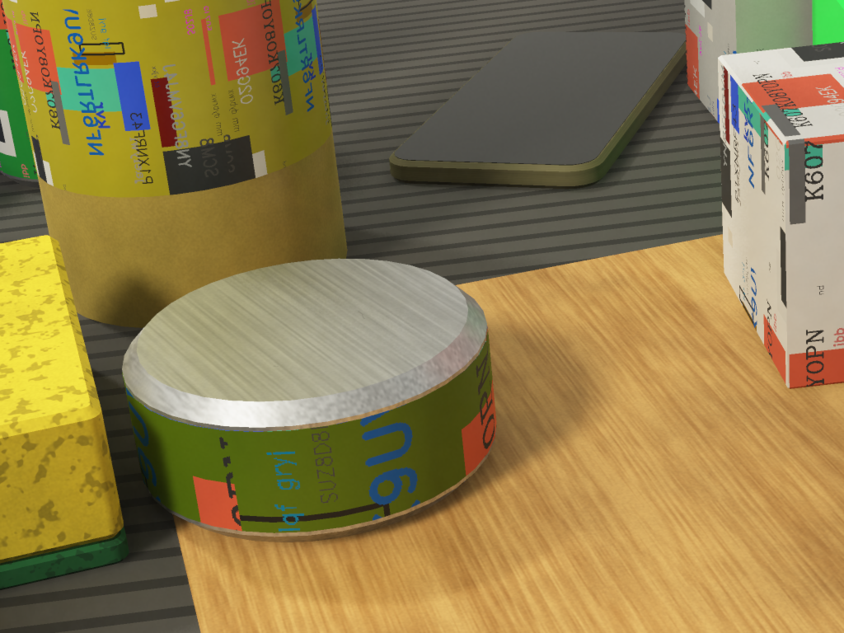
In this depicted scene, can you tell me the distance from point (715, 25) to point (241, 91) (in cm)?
19.4

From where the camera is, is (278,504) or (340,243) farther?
(340,243)

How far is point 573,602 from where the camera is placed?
35.5 centimetres

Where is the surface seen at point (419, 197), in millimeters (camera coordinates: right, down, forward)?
(-1, -39, 576)

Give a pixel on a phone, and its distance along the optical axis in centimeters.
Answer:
(545, 111), 61.8 centimeters

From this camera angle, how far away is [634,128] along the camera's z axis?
1.987ft

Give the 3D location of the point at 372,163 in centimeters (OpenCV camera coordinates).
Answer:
(-1.7, -5.3, 61.1)

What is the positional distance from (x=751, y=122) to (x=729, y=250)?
0.056m

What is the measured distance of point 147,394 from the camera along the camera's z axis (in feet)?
1.272

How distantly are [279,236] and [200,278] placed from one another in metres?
0.026

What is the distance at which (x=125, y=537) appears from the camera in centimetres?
38.7

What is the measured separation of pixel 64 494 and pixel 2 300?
2.89 inches

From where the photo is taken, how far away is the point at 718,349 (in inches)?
17.83

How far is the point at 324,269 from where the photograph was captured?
1.429ft

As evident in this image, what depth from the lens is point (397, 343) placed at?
15.46 inches

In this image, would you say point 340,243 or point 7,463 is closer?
point 7,463

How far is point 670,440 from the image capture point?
41.2 cm

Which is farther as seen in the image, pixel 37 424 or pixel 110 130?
pixel 110 130
